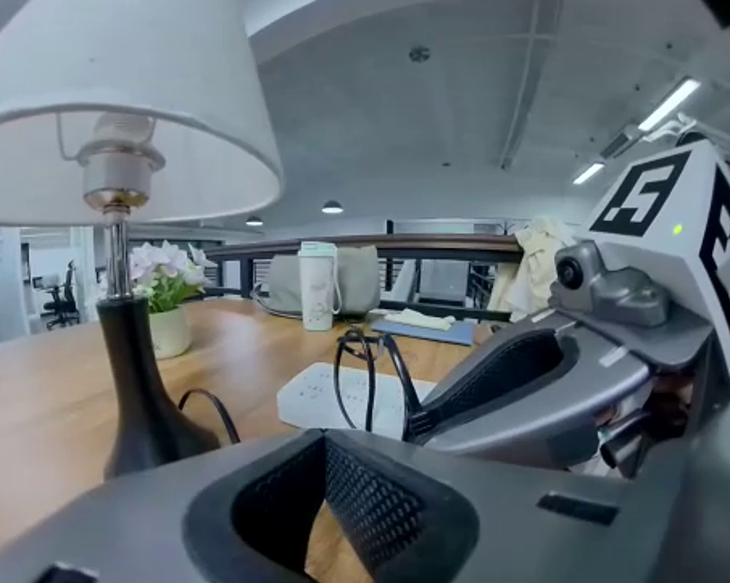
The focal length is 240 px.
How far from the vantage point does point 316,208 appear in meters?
6.04

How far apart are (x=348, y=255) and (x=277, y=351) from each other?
12.79 inches

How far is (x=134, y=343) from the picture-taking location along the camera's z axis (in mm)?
109

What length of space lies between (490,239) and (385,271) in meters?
5.64

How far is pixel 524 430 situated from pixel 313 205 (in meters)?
6.47

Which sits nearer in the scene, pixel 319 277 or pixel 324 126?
pixel 319 277

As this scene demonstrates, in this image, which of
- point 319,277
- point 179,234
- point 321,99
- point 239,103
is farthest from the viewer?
point 179,234

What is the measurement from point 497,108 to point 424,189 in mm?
2391

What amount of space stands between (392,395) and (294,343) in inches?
10.24

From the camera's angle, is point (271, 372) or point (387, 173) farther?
point (387, 173)

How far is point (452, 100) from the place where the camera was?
2916 mm

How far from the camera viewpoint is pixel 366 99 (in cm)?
292.5

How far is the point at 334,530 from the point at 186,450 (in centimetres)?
11.8

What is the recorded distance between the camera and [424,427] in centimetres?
10.6

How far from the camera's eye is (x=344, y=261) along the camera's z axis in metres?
0.62

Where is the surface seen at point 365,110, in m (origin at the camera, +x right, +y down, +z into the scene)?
(0.071, -2.656, 3.167)

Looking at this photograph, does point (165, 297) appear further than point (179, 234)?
No

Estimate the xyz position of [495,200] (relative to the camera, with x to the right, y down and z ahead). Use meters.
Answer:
(2.843, -1.974, 4.953)

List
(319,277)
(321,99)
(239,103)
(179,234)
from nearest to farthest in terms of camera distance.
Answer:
(239,103) < (319,277) < (321,99) < (179,234)

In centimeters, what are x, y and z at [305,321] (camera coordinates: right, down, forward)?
(-13.1, 6.6, 52.1)

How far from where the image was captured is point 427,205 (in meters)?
5.49

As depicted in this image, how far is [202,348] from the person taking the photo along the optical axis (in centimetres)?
36.3

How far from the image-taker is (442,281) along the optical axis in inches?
235.30
